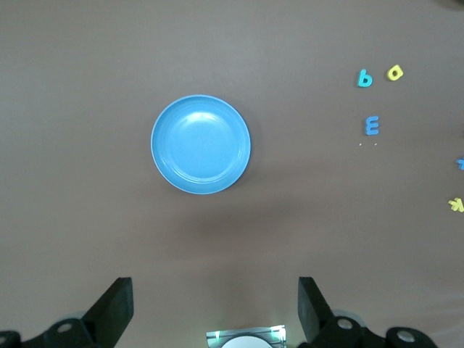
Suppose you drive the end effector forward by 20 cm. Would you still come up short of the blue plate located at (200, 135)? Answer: Yes
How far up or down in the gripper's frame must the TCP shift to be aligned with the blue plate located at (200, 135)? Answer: 11.0 cm up
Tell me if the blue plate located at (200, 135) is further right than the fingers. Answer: No
